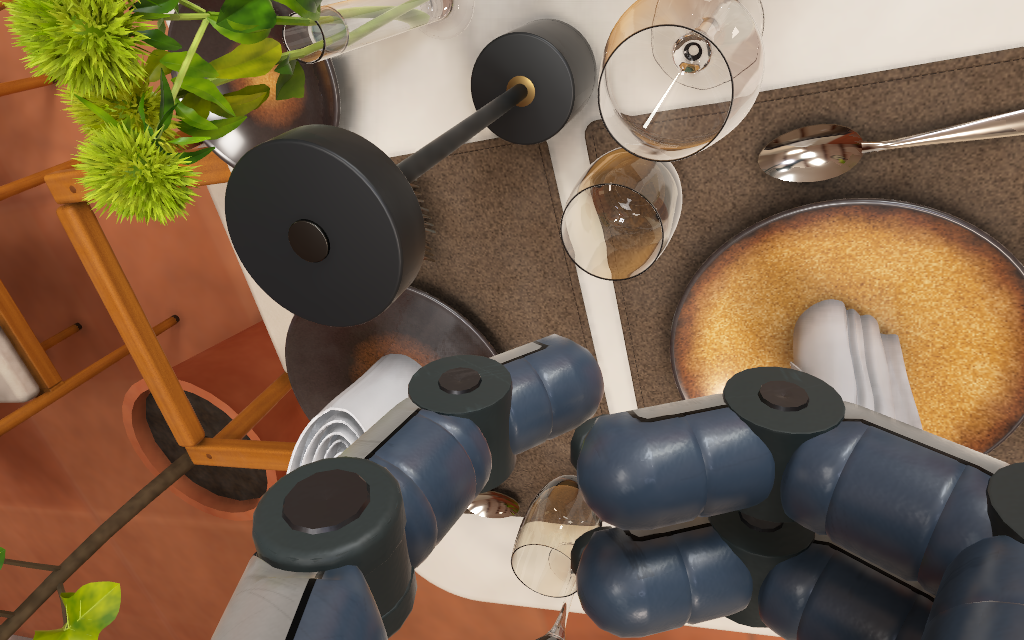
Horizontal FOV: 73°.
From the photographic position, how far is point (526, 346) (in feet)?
0.371

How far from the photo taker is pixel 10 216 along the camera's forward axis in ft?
6.550

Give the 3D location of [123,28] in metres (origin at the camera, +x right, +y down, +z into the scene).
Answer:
(-0.135, -0.101, 0.242)

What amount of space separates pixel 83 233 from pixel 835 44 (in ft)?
3.037

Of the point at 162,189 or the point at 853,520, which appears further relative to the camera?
the point at 162,189

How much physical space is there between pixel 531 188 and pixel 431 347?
20.6 centimetres

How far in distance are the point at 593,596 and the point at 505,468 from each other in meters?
0.025

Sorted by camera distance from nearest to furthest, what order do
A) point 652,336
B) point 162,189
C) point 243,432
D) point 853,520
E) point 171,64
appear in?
point 853,520 → point 162,189 → point 171,64 → point 652,336 → point 243,432

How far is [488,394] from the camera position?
0.328ft

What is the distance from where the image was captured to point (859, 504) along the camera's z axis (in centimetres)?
7.2

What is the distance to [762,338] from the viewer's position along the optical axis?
0.584 m

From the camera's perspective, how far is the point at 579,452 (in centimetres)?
8.4

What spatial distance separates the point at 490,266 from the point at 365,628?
0.581 metres

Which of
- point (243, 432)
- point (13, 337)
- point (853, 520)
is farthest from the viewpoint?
point (13, 337)

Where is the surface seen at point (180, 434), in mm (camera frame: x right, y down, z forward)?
(-517, 179, 1089)

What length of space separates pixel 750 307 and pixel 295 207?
1.355 feet

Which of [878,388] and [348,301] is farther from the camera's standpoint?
[878,388]

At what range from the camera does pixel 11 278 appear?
213.8 cm

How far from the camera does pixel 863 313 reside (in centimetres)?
54.5

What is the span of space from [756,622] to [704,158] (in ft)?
1.589

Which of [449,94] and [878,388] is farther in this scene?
[449,94]

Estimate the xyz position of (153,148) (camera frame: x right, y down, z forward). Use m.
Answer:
(-0.132, -0.063, 0.257)

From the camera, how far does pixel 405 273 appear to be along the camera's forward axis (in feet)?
0.894
